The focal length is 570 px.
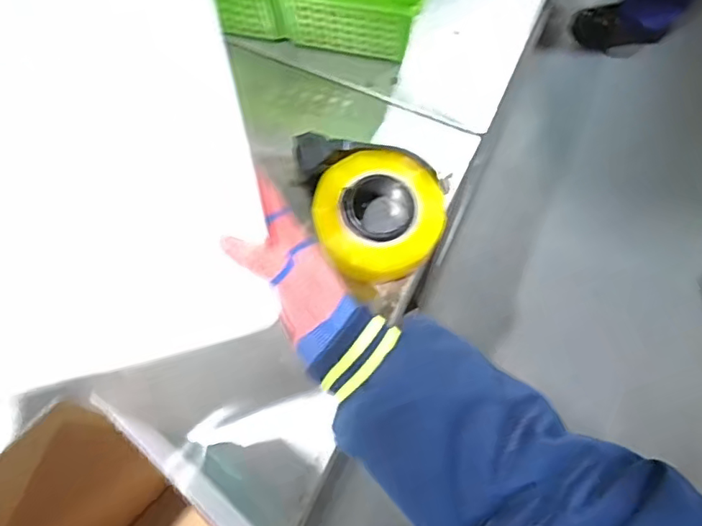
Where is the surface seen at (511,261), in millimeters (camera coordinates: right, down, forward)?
(378, -3, 1348)

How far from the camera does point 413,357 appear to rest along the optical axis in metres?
0.351

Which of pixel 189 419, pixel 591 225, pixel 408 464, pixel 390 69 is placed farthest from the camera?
pixel 591 225

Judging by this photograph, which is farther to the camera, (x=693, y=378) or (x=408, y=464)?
(x=693, y=378)

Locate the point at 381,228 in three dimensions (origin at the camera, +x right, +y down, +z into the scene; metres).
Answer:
(0.034, -0.039, 0.633)

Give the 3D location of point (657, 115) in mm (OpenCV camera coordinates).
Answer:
(766, -369, 1431)

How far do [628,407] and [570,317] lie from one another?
0.801 ft

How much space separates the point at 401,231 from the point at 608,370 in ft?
3.341

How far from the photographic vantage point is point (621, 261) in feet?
4.502

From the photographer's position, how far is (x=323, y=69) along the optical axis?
28.34 inches

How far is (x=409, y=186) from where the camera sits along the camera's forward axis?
0.590m

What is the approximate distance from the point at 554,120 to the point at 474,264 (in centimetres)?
46.9

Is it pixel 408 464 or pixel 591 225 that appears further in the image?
pixel 591 225

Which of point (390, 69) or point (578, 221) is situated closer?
point (390, 69)

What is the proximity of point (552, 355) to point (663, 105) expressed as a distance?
2.227 ft

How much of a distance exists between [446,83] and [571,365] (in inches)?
36.73

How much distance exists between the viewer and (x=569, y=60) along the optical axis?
1.582 metres

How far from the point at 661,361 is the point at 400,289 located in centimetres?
99.6

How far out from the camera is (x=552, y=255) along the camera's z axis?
4.726ft

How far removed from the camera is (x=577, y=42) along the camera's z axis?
5.197 feet

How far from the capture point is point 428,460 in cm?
33.4

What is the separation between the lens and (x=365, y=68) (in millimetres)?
708

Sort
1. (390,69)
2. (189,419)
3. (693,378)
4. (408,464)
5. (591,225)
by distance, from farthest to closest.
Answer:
(591,225)
(693,378)
(390,69)
(189,419)
(408,464)
